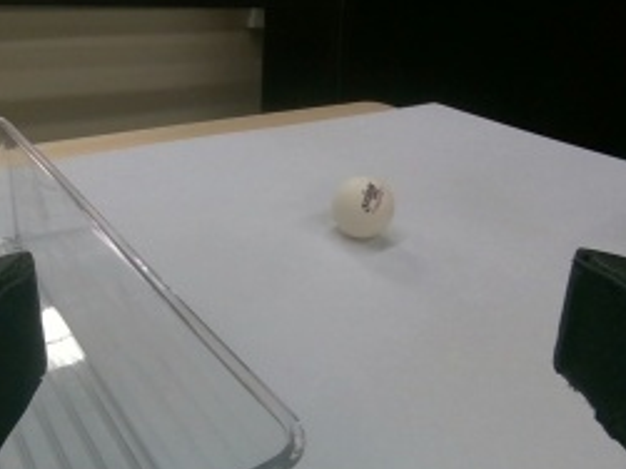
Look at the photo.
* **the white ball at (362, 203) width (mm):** 36
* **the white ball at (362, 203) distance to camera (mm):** 329
